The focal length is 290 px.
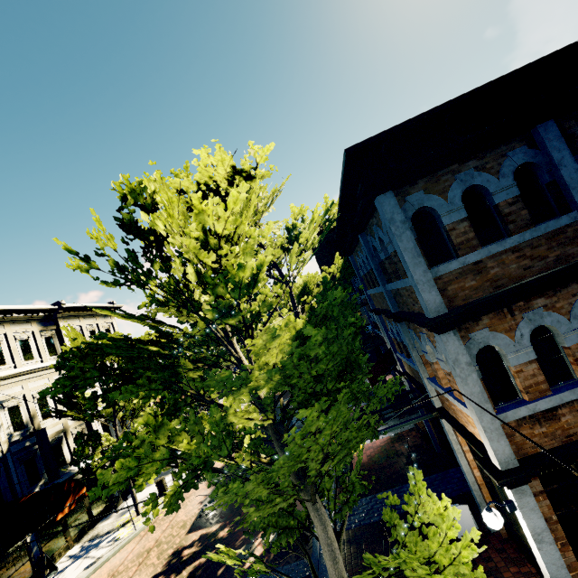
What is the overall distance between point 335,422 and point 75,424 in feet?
71.7

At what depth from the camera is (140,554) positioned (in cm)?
1315

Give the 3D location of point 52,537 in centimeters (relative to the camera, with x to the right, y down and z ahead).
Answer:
(-1263, 1330, 1545)

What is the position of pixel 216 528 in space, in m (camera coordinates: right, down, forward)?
(-3.22, 10.61, 12.79)

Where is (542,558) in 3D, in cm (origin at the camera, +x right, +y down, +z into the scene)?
(424, 451, 484)

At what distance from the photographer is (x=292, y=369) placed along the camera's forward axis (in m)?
4.16

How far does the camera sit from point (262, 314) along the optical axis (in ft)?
15.7

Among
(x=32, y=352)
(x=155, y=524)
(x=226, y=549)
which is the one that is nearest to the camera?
(x=226, y=549)

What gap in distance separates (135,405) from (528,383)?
20.7 m

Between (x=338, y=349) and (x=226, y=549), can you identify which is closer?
(x=338, y=349)

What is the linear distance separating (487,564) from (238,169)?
1459 centimetres

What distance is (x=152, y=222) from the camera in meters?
3.34

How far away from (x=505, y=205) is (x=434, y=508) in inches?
217

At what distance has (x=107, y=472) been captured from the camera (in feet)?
10.3

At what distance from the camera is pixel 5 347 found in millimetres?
17000

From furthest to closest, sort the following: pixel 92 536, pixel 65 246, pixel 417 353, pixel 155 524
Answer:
pixel 92 536 > pixel 155 524 > pixel 417 353 > pixel 65 246

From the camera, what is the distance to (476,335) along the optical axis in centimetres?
525

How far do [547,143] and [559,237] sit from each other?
1696mm

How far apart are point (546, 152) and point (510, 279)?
2.36 metres

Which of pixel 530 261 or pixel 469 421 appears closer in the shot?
pixel 530 261

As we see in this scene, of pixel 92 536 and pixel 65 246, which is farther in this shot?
pixel 92 536

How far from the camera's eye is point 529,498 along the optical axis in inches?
193

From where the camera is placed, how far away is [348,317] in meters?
4.18
